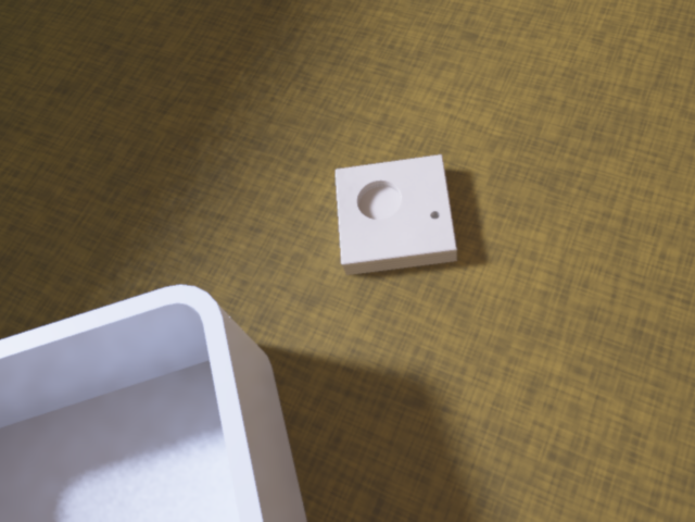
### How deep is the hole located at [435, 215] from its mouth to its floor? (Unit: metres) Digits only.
0.005

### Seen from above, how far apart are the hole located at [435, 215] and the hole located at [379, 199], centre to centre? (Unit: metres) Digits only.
0.032

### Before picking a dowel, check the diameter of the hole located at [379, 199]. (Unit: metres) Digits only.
0.025

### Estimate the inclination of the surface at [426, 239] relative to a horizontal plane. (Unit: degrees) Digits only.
0

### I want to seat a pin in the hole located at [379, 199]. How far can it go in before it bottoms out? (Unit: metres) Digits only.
0.007

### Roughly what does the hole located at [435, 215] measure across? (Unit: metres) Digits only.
0.005

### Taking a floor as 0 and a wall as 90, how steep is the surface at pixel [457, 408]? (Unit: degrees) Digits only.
0

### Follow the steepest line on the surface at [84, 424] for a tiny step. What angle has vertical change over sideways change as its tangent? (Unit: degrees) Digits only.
0

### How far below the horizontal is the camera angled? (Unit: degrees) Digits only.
63

